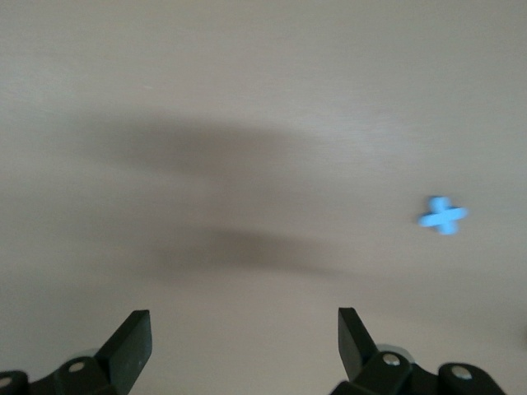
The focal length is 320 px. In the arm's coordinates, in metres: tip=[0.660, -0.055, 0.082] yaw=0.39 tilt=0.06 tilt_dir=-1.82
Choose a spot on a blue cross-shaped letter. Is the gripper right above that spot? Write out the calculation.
Blue cross-shaped letter: pixel (443, 214)
Going straight down, the gripper lands at: (254, 256)
Gap right in the picture ≈ 0.143 m
Gap up in the picture ≈ 0.033 m
Picture right, in the arm's axes = (cos(yaw), sin(yaw)) = (cos(0.39), sin(0.39)) = (0.925, 0.380)
Picture up, in the arm's axes = (-sin(yaw), cos(yaw)) = (-0.380, 0.925)
Move = gap right × picture right + gap up × picture up = 0.143 × (0.925, 0.380) + 0.033 × (-0.380, 0.925) = (0.120, 0.085) m
Target = tip + move = (0.660, -0.055) + (0.120, 0.085) = (0.780, 0.030) m
Length of the move = √(0.120² + 0.085²) = 0.147 m
Lined up (within 0.02 m)? 0.147 ≥ 0.02, so no
